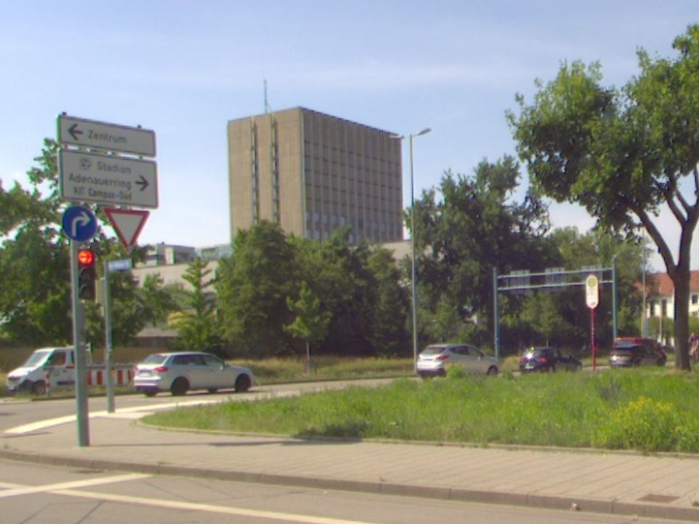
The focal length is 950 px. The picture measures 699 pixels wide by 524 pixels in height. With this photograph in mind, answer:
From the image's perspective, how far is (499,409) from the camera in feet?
57.8

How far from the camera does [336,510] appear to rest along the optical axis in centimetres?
969

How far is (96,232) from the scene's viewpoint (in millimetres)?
16901

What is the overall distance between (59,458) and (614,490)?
9213 millimetres

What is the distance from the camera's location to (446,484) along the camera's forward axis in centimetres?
1050

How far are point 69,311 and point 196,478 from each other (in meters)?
47.2

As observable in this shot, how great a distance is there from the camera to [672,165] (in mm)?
28131

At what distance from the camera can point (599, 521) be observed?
28.3 feet

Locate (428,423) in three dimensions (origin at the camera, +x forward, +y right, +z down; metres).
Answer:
(16.00, 1.33, 2.62)

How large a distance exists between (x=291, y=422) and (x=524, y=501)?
8054 mm

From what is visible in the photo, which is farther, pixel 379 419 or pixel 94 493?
pixel 379 419

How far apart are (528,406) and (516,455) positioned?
14.9ft

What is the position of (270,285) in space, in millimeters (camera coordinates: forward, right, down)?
(74137, -5760, 1741)

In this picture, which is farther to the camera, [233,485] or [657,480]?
[233,485]

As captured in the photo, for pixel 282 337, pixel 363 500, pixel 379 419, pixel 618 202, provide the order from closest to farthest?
1. pixel 363 500
2. pixel 379 419
3. pixel 618 202
4. pixel 282 337

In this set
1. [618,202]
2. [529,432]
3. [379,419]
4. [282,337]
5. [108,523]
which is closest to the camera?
[108,523]

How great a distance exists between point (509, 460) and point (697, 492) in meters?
3.27

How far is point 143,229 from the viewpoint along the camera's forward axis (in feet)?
56.7

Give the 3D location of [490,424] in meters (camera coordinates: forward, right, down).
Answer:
(15.04, 2.26, 2.51)

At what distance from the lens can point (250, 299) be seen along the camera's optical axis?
73.5 m

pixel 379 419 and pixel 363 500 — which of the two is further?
pixel 379 419

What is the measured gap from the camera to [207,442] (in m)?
16.2

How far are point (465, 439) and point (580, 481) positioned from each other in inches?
152
